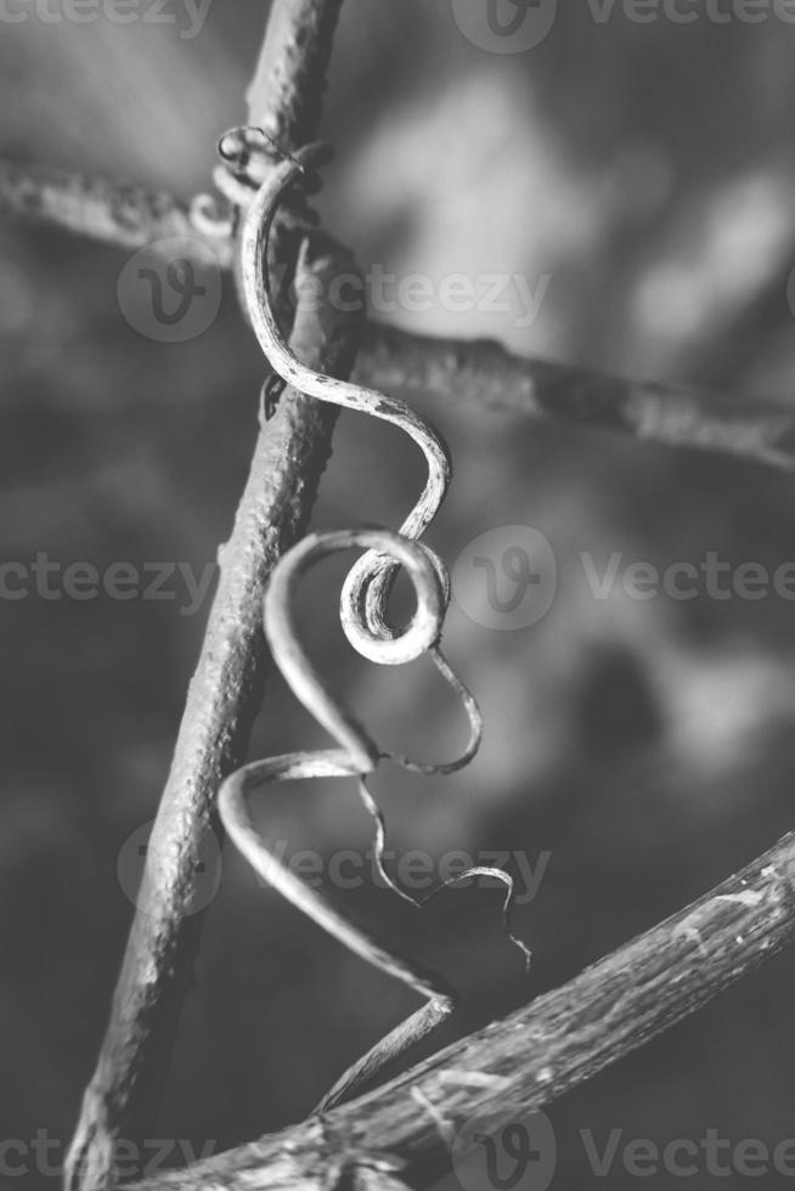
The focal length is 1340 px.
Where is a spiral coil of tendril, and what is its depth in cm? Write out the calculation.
Location: (355, 617)
Edge pixels: (253, 129), (392, 1055)
Size in the image = sqrt((392 - 253)^2 + (1055 - 129)^2) = 936 px
Physical size: about 7.0 cm
Distance = focal length * physical size / size in the image = 1340 * 7.0 / 936 = 10.0 cm
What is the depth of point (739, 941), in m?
0.102
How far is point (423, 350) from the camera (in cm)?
14.2
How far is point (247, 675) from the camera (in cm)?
10.6
